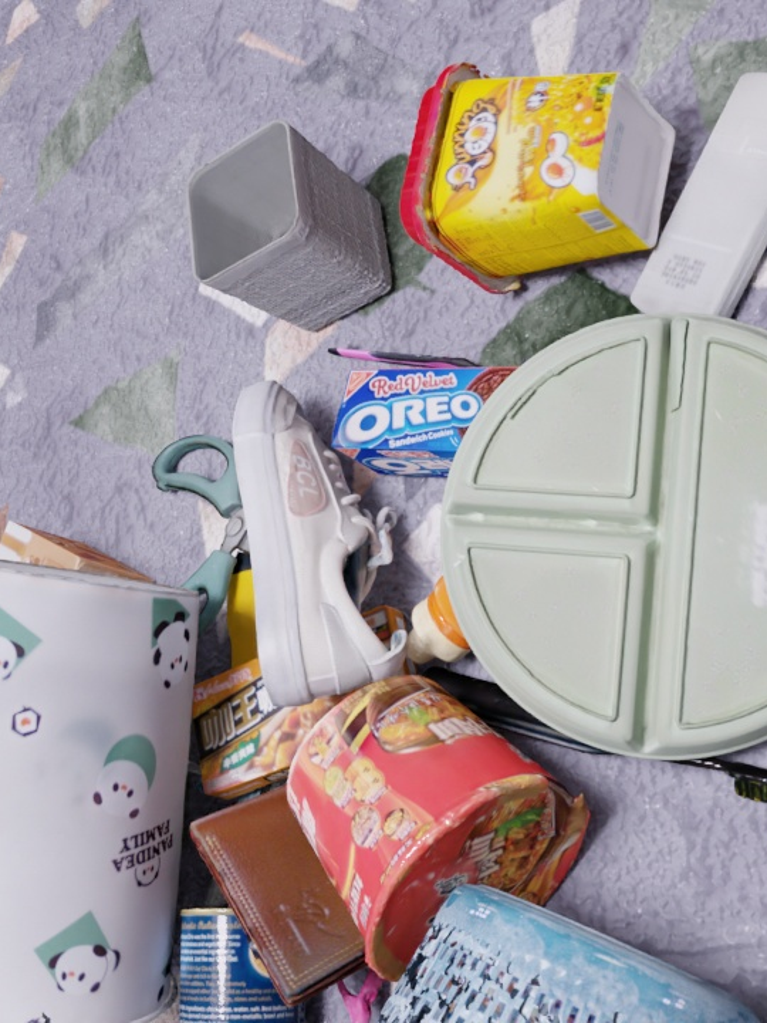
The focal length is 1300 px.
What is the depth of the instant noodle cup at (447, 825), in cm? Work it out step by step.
Opposite edges: (414, 674), (535, 904)
Real size parallel to the image plane ≈ 13.8 cm
Size in the image = √((535 - 414)² + (904 - 674)²) = 260 px
Distance = focal length · real size / size in the image = 1300 · 13.8 / 260 = 69.0 cm
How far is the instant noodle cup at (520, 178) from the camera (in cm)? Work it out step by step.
Opposite edges: (403, 178), (667, 178)
Real size parallel to the image plane ≈ 15.2 cm
Size in the image = 667 - 403 = 264 px
Distance = focal length · real size / size in the image = 1300 · 15.2 / 264 = 74.8 cm
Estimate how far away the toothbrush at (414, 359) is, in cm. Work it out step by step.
Opposite edges: (327, 353), (483, 366)
Real size parallel to the image plane ≈ 10.1 cm
Size in the image = √((483 - 327)² + (366 - 353)²) = 157 px
Distance = focal length · real size / size in the image = 1300 · 10.1 / 157 = 83.6 cm
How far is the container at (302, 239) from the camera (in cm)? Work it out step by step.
Opposite edges: (290, 125), (290, 324)
Real size parallel to the image plane ≈ 13.3 cm
Size in the image = 324 - 125 = 199 px
Distance = focal length · real size / size in the image = 1300 · 13.3 / 199 = 86.9 cm
